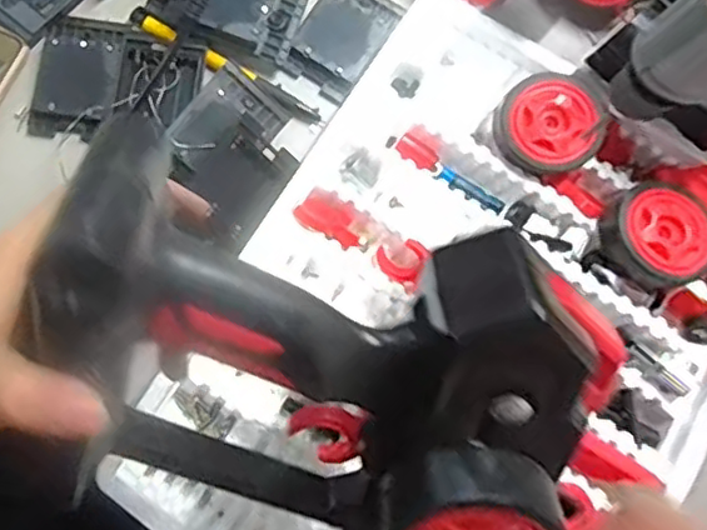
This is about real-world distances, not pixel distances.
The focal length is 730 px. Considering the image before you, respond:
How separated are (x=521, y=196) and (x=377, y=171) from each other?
84 millimetres

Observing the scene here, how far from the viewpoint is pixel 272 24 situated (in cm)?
44.6

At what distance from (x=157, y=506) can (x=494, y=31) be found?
1.095 ft

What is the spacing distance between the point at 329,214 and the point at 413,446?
0.188 meters

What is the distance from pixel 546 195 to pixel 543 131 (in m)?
0.039

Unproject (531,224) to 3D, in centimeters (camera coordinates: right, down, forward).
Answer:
(9.9, -2.7, 45.3)

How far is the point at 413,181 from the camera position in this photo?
0.437 meters

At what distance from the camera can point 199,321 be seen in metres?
0.239

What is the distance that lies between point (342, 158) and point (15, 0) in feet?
0.761

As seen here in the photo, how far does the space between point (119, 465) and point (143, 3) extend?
0.938 ft

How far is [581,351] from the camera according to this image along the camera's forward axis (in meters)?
0.248

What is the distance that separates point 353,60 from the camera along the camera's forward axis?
460 mm

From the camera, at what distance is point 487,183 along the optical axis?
1.483ft

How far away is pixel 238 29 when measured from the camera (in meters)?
0.433

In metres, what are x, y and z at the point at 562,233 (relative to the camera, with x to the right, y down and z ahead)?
(0.116, -0.022, 0.454)

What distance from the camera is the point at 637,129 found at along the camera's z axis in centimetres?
46.9

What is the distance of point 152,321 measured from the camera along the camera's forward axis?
235mm

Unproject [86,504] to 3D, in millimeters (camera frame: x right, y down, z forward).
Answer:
(-166, 147, 447)
